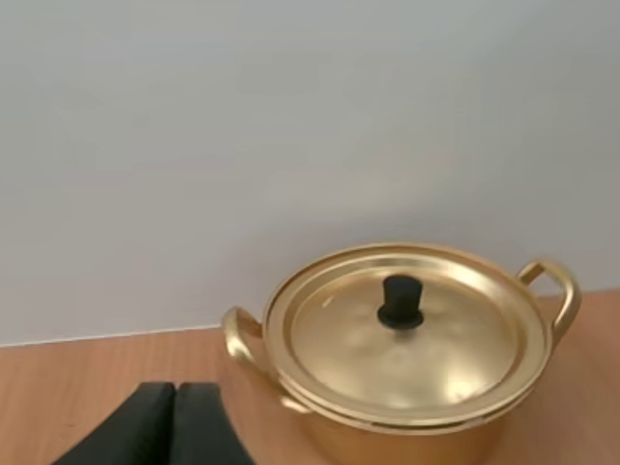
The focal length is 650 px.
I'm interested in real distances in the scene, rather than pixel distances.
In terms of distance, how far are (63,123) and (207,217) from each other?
119 mm

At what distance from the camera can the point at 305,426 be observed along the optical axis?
0.39 meters

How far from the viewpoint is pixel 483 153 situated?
1.527 ft

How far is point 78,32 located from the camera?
380 mm

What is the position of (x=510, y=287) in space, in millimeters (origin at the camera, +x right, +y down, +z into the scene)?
(127, 35, 426)

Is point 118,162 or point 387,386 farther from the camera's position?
point 118,162

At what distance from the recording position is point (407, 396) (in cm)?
35.1

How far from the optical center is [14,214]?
44.0cm

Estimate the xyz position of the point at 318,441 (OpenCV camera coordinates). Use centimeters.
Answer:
(0.5, 12.6, 38.7)

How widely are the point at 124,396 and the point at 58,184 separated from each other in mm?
157

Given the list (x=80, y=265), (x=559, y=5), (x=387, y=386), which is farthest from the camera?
(x=80, y=265)

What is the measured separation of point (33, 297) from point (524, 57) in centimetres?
39.1

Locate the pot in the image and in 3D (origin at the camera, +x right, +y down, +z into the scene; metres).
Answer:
(410, 364), at (0.056, 0.075, 0.369)

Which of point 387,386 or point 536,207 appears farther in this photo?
point 536,207

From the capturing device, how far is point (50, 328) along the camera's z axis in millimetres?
497

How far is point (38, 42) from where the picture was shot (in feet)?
1.25

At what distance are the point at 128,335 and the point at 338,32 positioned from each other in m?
0.28

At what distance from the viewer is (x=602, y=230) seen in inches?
20.26
